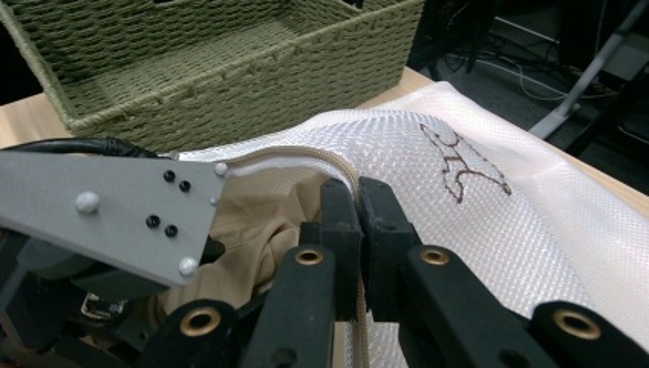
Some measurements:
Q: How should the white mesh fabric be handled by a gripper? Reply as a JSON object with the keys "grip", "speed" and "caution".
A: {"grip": "pinch gently along the edge", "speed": "slow", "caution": "avoid snagging or tearing the mesh"}
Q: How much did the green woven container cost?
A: Can't tell from the photo.
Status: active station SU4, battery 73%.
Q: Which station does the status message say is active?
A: The active station is SU4.
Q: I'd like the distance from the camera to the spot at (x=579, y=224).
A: around 319 mm
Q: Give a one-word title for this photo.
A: Gripping
